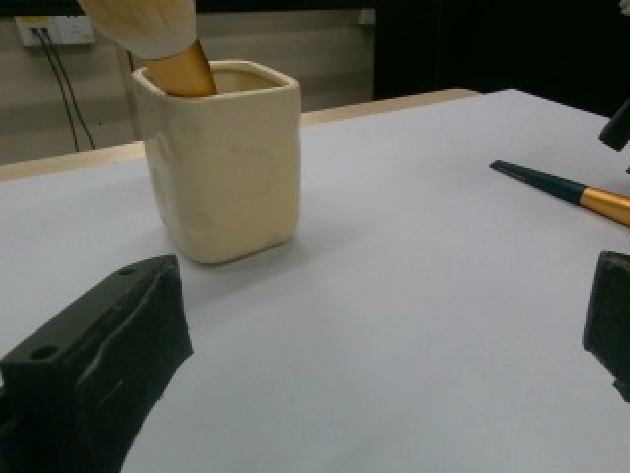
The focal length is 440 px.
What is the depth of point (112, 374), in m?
0.066
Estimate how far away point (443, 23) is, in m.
1.442
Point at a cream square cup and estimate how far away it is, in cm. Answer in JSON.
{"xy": [221, 138], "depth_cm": 23.6}
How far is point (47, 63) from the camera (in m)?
1.173
